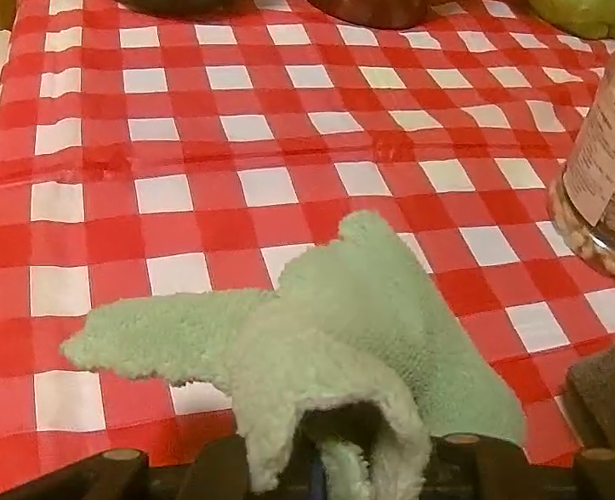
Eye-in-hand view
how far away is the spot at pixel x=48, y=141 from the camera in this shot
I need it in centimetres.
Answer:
32.7cm
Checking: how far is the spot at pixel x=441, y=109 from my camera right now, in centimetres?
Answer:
41.6cm
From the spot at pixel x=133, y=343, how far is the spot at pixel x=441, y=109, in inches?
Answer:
12.7in
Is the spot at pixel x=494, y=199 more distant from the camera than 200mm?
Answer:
yes
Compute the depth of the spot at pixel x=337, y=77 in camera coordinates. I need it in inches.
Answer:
16.6in
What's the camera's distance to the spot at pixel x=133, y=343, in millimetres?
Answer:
146mm
